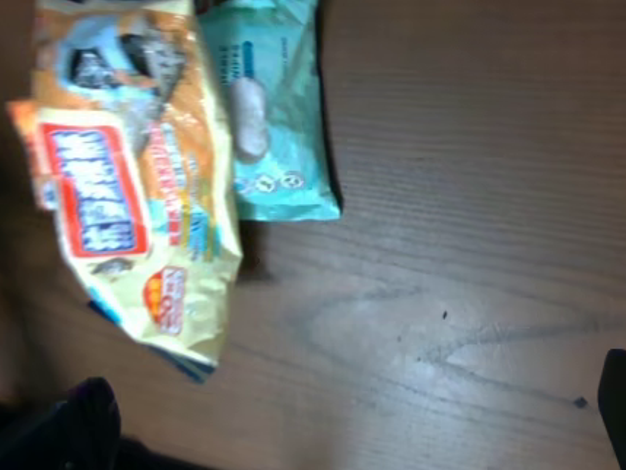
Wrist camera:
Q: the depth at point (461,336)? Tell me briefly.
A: Roughly 28.1 cm from the viewpoint.
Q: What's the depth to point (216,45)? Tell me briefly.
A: I'd say 22.3 cm.
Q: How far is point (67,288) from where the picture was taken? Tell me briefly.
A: I'd say 37.9 cm.
